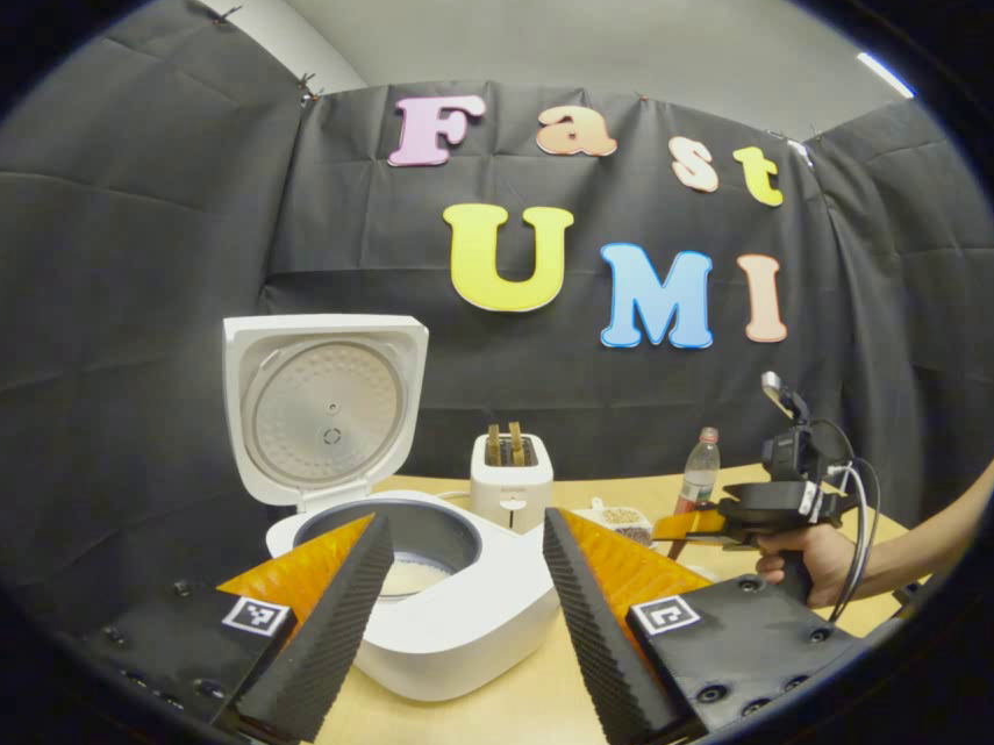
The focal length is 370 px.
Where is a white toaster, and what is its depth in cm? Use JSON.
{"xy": [512, 480], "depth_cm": 52.3}
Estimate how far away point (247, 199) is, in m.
0.786
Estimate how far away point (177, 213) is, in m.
0.587
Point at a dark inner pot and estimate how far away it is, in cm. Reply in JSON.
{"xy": [416, 567], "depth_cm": 46.0}
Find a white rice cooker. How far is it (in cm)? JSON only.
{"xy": [463, 631], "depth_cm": 19.1}
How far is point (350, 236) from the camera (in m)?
0.901
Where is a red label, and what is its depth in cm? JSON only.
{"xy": [694, 494], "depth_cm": 50.9}
